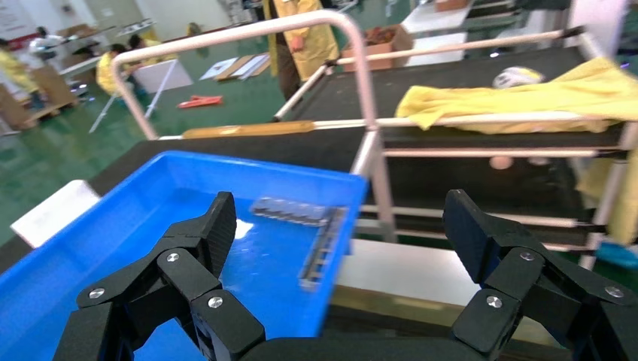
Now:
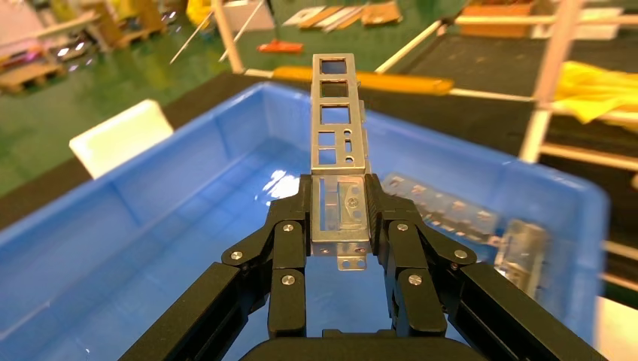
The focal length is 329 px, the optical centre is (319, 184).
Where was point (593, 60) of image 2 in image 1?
[438, 79]
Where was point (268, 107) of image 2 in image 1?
[174, 167]
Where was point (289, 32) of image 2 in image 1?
[207, 86]
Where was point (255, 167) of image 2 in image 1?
[169, 212]
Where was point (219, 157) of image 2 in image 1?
[139, 211]
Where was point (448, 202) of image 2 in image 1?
[296, 206]
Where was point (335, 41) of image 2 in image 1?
[253, 86]
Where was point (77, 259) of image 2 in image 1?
[40, 300]
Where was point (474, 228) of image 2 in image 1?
[310, 217]
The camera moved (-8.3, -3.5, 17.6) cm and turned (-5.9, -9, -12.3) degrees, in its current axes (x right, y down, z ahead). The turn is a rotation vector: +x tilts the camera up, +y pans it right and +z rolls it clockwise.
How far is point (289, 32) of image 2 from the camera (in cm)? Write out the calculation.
Same point in image 1: (207, 86)
Lens distortion: small
Corrected for the turn = (207, 86) rotated by (5.9, 9, 12.3) degrees = (285, 36)
Shift in x = 285 - 289 = -4 px, too small to triangulate
Depth by eye ≈ 466.6 cm
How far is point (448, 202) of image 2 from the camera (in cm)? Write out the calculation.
Same point in image 1: (296, 206)
Lens distortion: small
Corrected for the turn = (296, 206) rotated by (5.9, 9, 12.3) degrees = (347, 172)
Shift in x = 347 - 448 = -101 px
Pixels from centre = 347 - 319 = 28 px
Depth = (focal length * move right - pixels from centre * move ahead) / shift = (329 * (-8.3) - 28 * 17.6) / (-101) = (-2730.7 - 492.8) / (-101) = -3223.5 / (-101) = 31.9 cm
